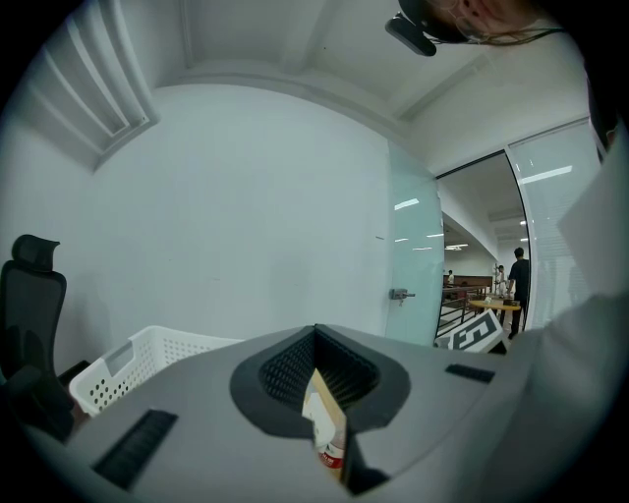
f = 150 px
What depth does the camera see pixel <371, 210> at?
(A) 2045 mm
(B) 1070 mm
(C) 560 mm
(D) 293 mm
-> B
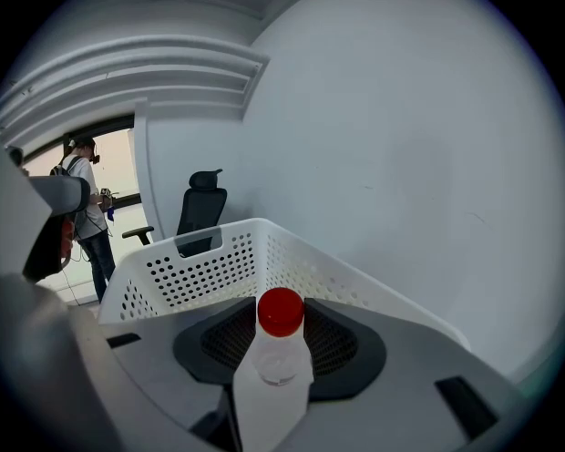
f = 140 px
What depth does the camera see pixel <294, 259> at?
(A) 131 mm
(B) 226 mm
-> B
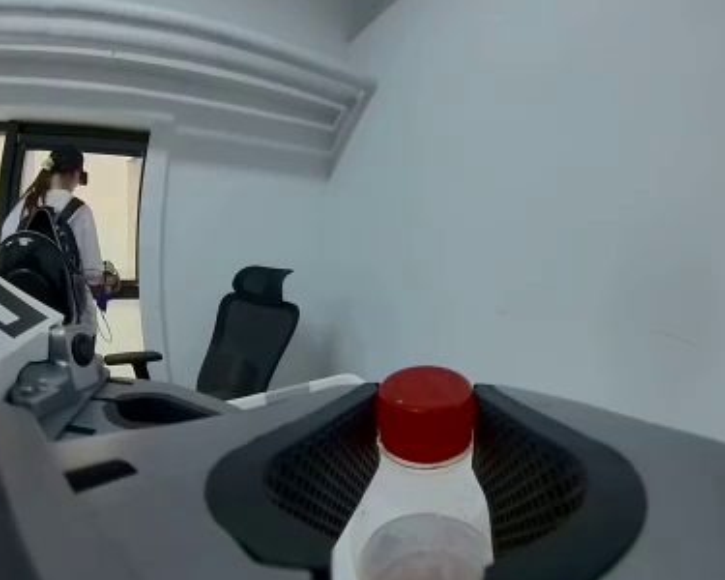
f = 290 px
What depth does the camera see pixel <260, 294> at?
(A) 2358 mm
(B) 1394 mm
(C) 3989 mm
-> B
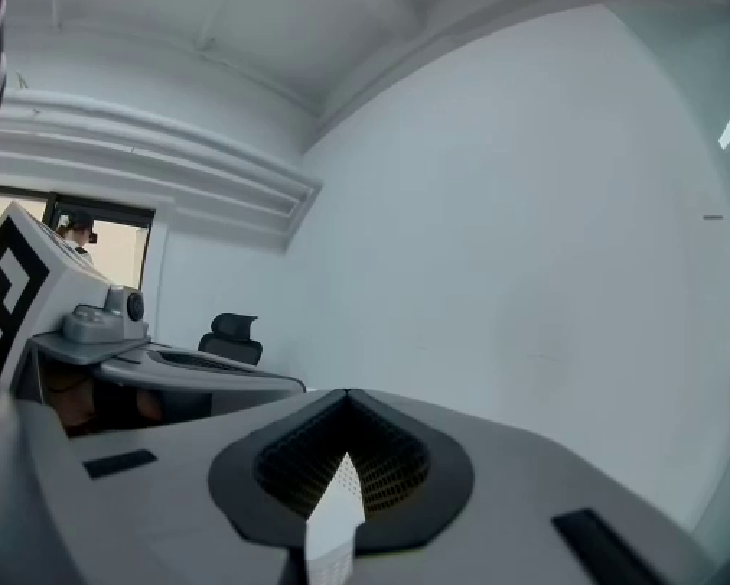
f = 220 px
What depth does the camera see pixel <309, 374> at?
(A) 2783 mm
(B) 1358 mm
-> B
